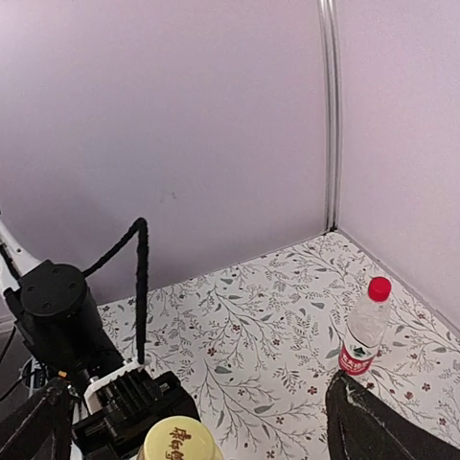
[request] Please say whether the yellow cap @ (x=178, y=438) appears left or right of the red cap @ (x=379, y=291) in the photo.
A) right B) left
[reply] B
[request] i need to know: does the red cap @ (x=379, y=291) go farther from the camera or closer to the camera when it's moved to the yellow cap @ (x=178, y=438)?
A) farther B) closer
[reply] B
[request] gripper needs to close in on the yellow cap @ (x=178, y=438) — up or down in the frame?
A) down B) up
[reply] A
